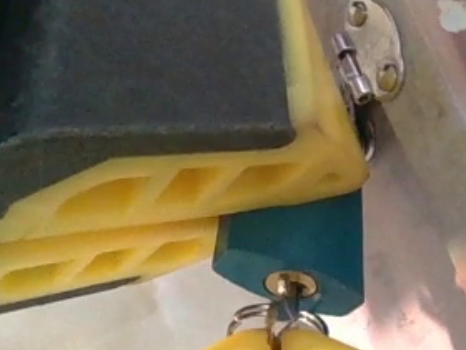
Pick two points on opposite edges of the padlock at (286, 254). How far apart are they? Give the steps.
True size: about 2.4 cm
Edge pixels: (213, 256), (361, 253)
Size in pixels = sqrt((361 - 213)^2 + (256 - 253)^2) = 148 px
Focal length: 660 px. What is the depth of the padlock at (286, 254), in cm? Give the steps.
Distance from the camera = focal length * true size / size in pixels = 660 * 2.4 / 148 = 10.7 cm
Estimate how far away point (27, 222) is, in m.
0.07
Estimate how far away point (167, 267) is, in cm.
11.3
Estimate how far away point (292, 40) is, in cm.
9.0
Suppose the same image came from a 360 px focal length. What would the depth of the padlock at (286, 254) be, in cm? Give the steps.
Distance from the camera = focal length * true size / size in pixels = 360 * 2.4 / 148 = 5.8 cm
